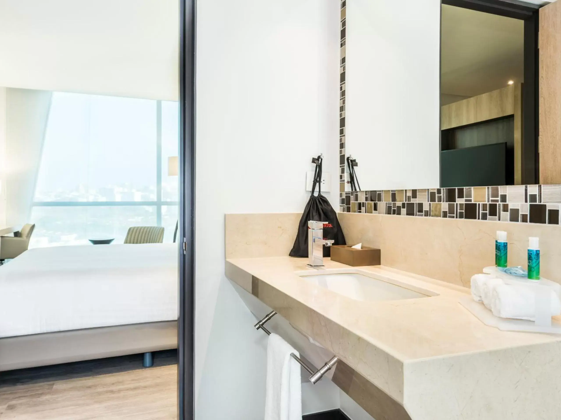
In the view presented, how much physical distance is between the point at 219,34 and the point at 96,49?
539 millimetres

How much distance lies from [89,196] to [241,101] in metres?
0.77

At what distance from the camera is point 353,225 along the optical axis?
171cm

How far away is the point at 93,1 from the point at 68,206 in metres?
0.89

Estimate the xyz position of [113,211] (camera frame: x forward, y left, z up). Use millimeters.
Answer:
(1635, 723, -7)

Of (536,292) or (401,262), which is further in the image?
(401,262)

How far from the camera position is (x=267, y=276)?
1.25 m

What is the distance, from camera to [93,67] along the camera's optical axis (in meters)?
1.63

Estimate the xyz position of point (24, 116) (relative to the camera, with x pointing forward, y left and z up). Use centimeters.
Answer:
(153, 104, 38)

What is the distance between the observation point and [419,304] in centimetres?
91

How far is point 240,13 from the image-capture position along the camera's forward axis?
1661mm

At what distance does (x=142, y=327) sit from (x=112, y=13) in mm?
1525

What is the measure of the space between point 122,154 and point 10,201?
0.47 meters

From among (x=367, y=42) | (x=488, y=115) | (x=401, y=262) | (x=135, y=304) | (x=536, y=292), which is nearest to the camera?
(x=536, y=292)

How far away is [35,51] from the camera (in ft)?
5.15

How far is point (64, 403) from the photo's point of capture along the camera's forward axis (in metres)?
1.86

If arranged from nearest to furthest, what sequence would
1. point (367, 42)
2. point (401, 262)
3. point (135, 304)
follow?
point (401, 262), point (367, 42), point (135, 304)

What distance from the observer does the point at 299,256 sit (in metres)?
1.67

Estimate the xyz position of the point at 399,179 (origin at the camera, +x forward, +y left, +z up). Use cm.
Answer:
(148, -47, 12)

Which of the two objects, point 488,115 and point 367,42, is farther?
point 367,42

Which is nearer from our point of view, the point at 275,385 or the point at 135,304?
the point at 275,385

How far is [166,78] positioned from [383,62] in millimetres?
957

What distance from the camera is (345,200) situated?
1.80 meters
